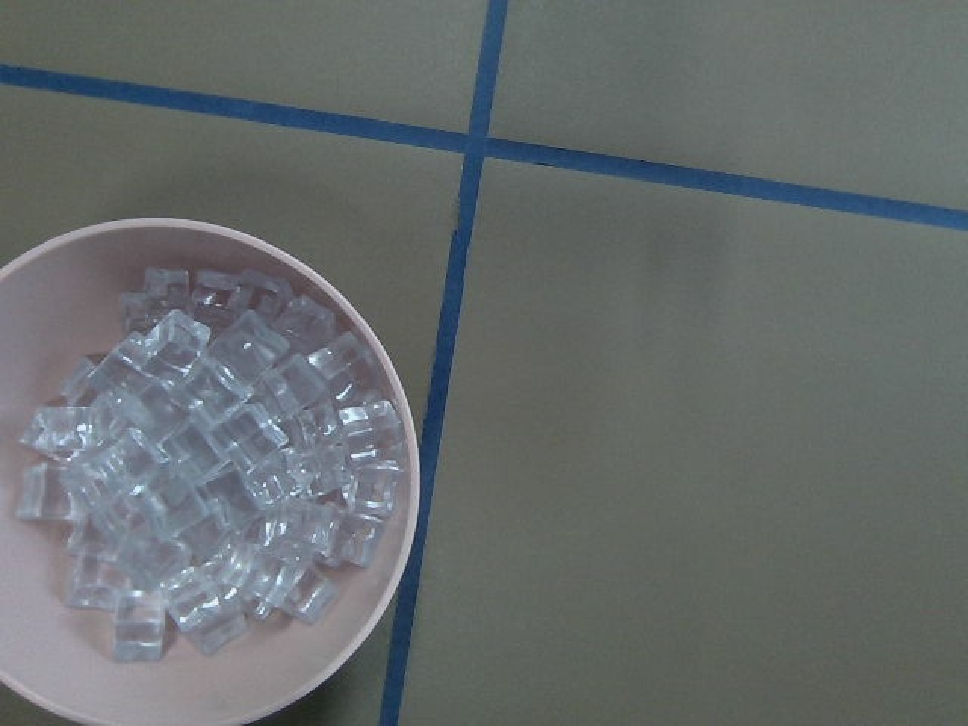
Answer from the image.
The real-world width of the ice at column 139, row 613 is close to 2.1 cm.
